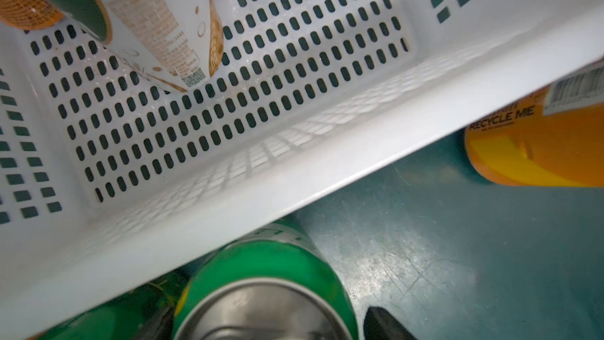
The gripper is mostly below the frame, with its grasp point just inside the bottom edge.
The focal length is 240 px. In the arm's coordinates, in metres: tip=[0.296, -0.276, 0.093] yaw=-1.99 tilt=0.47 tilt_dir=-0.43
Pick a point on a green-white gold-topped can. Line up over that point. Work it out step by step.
Green-white gold-topped can: at (265, 330)
Spot straight below the gripper: (273, 320)
Gap right in the image ≈ -0.002 m
Gap up in the image ≈ 0.010 m, after correcting for the viewing angle (in raw pixels, the point is below the landing spot)
Image right, in the arm's axes = (cos(yaw), sin(yaw)) = (cos(-1.99), sin(-1.99)) = (-0.407, -0.913)
Image up, in the arm's axes = (-sin(yaw), cos(yaw)) = (0.913, -0.407)
Move = gap right × image right + gap up × image up = -0.002 × (-0.407, -0.913) + 0.010 × (0.913, -0.407) = (0.010, -0.002) m
Target = tip + move = (0.296, -0.276) + (0.010, -0.002) = (0.306, -0.278) m
Length of the move = √(0.010² + (-0.002)²) = 0.010 m
Already lined up (within 0.02 m)? 0.010 < 0.02, so yes
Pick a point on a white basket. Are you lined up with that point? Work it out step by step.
White basket: at (101, 177)
Spot straight below the gripper: (273, 320)
Gap right in the image ≈ -0.123 m
Gap up in the image ≈ 0.057 m
Image right, in the arm's axes = (cos(yaw), sin(yaw)) = (cos(-1.99), sin(-1.99)) = (-0.407, -0.913)
Image up, in the arm's axes = (-sin(yaw), cos(yaw)) = (0.913, -0.407)
Move = gap right × image right + gap up × image up = -0.123 × (-0.407, -0.913) + 0.057 × (0.913, -0.407) = (0.102, 0.089) m
Target = tip + move = (0.296, -0.276) + (0.102, 0.089) = (0.398, -0.187) m
Length of the move = √(0.102² + 0.089²) = 0.135 m
Lined up (within 0.02 m)? 0.135 ≥ 0.02, so no
